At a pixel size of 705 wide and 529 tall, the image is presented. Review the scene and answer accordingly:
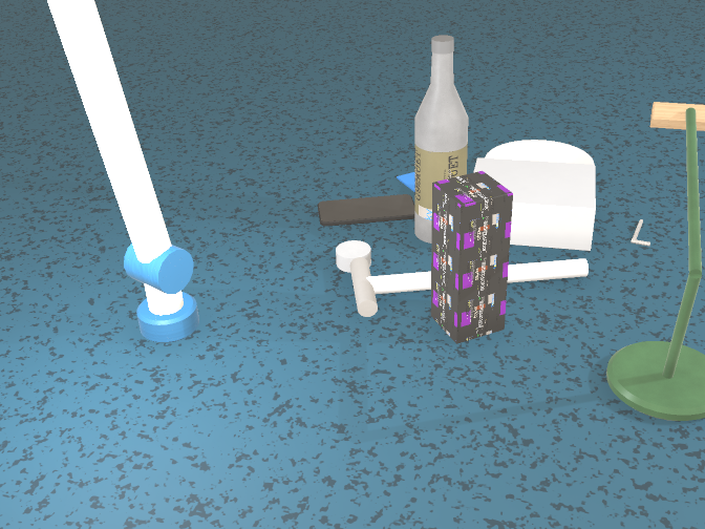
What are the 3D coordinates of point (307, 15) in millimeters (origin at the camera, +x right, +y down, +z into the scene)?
(-124, -693, 2389)

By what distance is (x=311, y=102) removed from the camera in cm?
181.7

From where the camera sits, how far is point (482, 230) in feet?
3.307

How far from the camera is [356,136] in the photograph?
1651 mm

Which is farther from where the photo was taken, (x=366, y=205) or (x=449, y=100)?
(x=366, y=205)

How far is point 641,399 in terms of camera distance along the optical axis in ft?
3.127

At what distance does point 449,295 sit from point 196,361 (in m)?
0.325

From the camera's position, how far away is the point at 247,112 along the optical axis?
178.1 cm

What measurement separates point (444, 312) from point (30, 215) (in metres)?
0.745

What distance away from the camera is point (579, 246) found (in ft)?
4.130

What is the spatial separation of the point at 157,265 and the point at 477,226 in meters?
0.389

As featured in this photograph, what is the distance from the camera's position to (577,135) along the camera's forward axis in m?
1.614

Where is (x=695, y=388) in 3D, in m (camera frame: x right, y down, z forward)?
(0.383, 0.139, 0.965)

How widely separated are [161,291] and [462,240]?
0.379 metres

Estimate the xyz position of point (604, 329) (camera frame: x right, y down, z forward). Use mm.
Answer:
(321, 82, 1096)

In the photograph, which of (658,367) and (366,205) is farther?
(366,205)

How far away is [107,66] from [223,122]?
2.749ft

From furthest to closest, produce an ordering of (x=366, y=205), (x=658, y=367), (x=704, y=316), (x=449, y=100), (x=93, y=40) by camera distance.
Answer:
(x=366, y=205) → (x=449, y=100) → (x=704, y=316) → (x=658, y=367) → (x=93, y=40)

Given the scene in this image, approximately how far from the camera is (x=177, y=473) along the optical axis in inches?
35.71

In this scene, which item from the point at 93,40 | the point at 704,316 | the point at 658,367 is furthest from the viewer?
the point at 704,316

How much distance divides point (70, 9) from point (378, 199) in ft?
2.145

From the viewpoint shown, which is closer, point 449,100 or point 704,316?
point 704,316

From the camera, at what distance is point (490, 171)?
133.7 centimetres
